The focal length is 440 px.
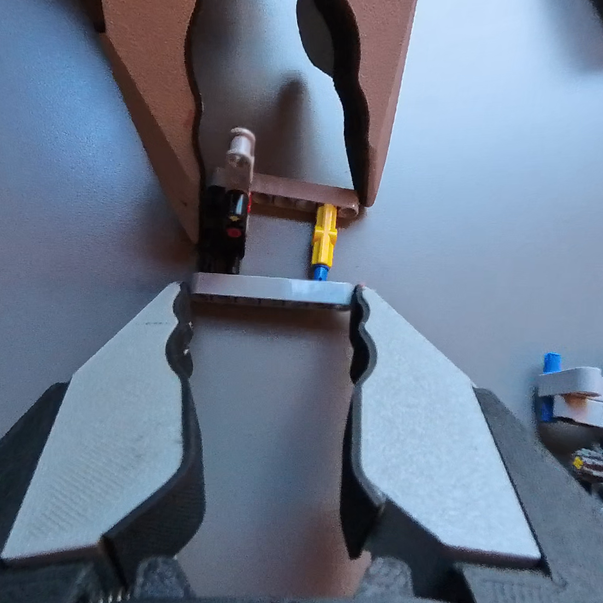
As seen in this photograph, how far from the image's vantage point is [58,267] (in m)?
0.146

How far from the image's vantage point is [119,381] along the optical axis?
0.089 meters

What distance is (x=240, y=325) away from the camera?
151mm

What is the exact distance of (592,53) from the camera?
220 mm

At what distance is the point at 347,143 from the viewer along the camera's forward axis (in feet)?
0.529

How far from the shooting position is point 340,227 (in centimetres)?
17.0

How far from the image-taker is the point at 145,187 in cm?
16.1

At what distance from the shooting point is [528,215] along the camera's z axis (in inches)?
7.31
